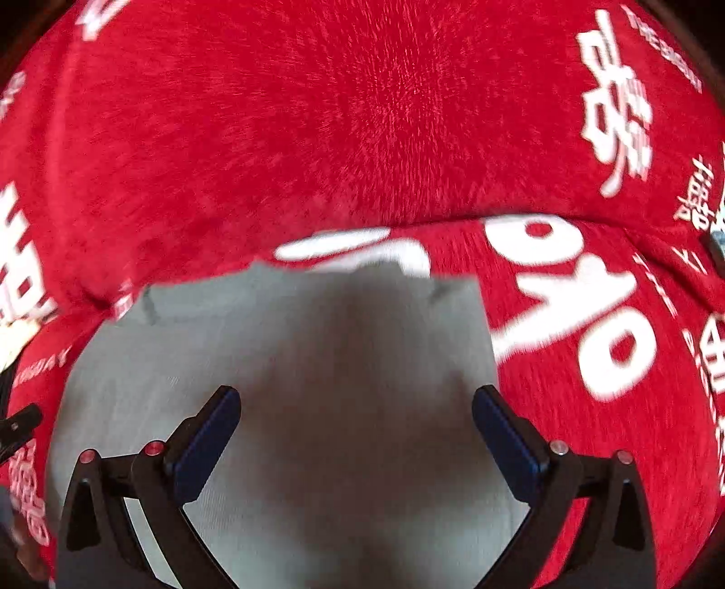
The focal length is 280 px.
What depth would a depth sensor at the camera report for the surface at 351,373?
Answer:
0.169 m.
The surface at 186,465 is it farther from camera than the red cover at 363,113? (yes/no)
Answer:
No.
Camera distance of the surface at 387,110?
Answer:
0.146 m.
Is the surface at 269,163 set back farther from the camera than the surface at 190,325? (yes/no)
Answer:
No.
From the camera, how far is the surface at 237,270?
Answer:
0.240 m.
How far is the surface at 313,354 from me, looking through this camera?
Answer:
0.180 m.
Determine the distance from the red cover at 363,113 to the surface at 269,163.
Answer:
0.072 m.
